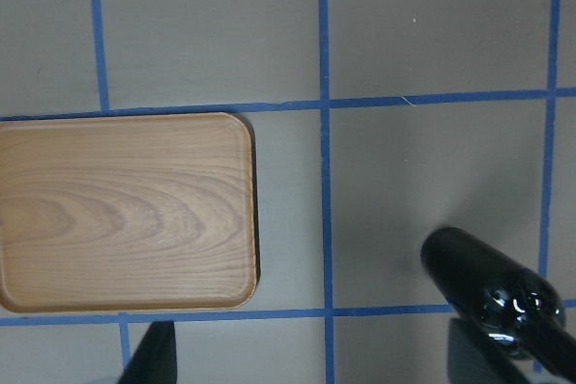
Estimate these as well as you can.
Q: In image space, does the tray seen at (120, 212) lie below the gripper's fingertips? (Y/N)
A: N.
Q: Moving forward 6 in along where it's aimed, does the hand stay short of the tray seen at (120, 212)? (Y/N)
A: Y
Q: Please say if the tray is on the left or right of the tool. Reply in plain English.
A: left
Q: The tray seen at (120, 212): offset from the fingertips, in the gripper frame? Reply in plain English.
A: It's 7.5 in to the left, 1.2 in down and 13.8 in forward.
